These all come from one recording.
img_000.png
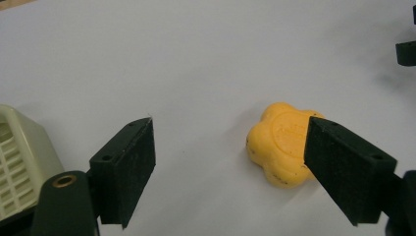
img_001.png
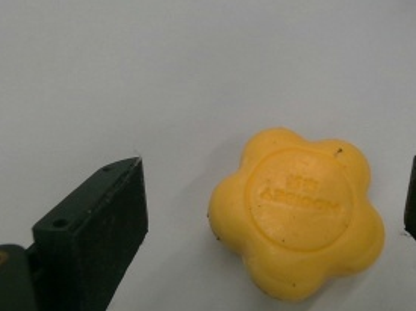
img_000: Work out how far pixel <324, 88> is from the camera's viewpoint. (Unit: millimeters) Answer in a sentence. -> It's roughly 220 millimetres from the lens.
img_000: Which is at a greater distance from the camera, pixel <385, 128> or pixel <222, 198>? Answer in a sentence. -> That would be pixel <385, 128>.
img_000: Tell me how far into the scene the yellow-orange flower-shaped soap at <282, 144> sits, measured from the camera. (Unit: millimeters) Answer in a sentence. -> The depth is 147 millimetres.
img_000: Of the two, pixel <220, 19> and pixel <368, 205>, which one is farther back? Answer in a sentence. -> The farther one is pixel <220, 19>.
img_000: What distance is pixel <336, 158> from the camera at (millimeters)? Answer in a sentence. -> It's 78 millimetres away.
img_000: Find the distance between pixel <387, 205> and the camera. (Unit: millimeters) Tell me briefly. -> Roughly 65 millimetres.
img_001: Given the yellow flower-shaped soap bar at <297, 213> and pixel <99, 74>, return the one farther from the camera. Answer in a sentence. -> Pixel <99, 74> sits farther back.
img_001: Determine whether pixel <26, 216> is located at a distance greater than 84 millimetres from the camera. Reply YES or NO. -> YES
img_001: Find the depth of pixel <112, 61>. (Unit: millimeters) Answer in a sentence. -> It's about 197 millimetres away.
